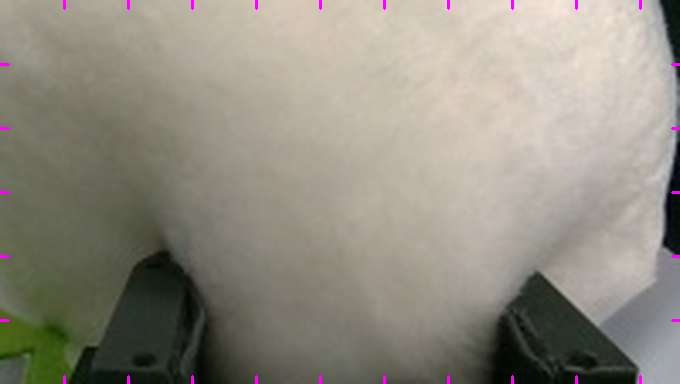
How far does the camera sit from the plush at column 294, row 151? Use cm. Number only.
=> 8.3
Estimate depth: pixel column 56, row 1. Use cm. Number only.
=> 8.6
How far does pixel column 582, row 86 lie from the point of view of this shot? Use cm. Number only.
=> 9.5
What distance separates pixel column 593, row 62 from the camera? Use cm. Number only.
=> 9.4
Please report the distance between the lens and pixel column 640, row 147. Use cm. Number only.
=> 10.0
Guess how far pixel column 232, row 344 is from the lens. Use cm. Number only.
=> 8.8
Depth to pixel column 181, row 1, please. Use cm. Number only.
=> 8.3
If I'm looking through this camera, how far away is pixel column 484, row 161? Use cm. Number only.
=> 8.5
